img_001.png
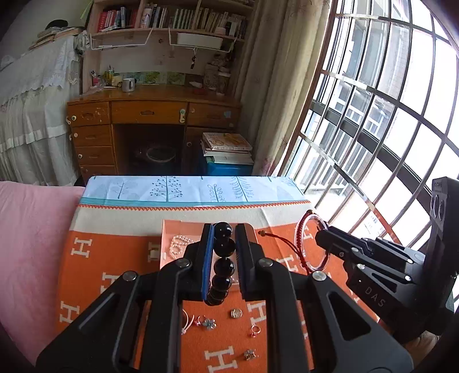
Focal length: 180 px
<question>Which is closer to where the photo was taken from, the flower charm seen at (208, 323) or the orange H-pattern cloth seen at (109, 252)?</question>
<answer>The flower charm.</answer>
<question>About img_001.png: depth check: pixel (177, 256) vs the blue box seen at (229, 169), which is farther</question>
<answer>The blue box seen at (229, 169).</answer>
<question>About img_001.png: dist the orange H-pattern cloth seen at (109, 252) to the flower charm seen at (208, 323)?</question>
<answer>23 centimeters.</answer>
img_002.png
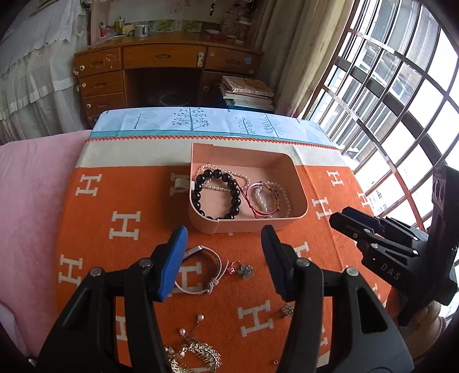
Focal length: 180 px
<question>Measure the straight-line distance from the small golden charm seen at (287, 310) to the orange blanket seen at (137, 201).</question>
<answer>27 centimeters.</answer>
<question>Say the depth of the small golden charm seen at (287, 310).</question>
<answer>18 centimeters.</answer>
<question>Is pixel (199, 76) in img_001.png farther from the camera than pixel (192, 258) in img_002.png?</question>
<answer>Yep.</answer>
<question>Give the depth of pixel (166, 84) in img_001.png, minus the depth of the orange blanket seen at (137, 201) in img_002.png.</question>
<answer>104 centimeters.</answer>
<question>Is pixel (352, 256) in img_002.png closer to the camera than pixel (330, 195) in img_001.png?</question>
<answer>Yep.</answer>
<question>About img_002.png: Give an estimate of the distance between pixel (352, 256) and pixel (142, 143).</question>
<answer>47 centimeters.</answer>
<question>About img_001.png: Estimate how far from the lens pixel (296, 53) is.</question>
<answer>54 centimeters.</answer>
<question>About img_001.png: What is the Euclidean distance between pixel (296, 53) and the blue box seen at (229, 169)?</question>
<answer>67 centimeters.</answer>
